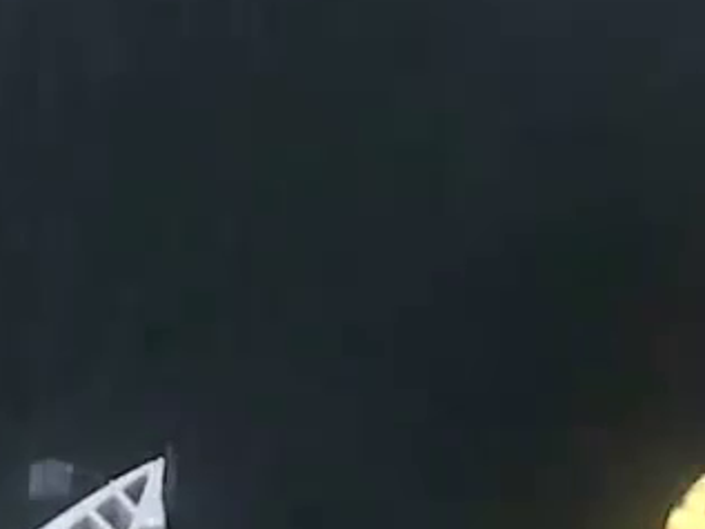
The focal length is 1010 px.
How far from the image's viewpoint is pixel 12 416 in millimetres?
296

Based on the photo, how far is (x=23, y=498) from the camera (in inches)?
11.42

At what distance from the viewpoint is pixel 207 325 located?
31.5 cm

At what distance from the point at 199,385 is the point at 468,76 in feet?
0.476

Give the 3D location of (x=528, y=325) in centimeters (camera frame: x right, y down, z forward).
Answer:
(5.8, 2.0, 33.7)

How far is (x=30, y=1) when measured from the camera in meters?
0.337

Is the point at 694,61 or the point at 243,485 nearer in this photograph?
the point at 243,485

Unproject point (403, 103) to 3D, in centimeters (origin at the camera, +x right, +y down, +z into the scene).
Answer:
(1.7, -5.5, 35.4)

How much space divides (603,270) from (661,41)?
93 mm

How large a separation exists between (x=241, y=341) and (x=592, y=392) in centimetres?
11.7

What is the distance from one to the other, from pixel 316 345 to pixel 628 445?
107 millimetres

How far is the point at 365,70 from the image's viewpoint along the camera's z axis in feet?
1.164

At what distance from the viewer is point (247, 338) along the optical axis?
316 millimetres

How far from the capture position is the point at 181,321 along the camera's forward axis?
314 mm

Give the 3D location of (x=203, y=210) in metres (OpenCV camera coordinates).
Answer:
(-0.048, -0.018, 0.327)

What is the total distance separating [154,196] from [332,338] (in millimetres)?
73

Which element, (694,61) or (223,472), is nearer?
(223,472)

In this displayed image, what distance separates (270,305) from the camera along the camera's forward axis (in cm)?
32.1

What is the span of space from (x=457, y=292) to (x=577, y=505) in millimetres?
79

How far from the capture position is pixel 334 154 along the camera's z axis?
34.2 cm
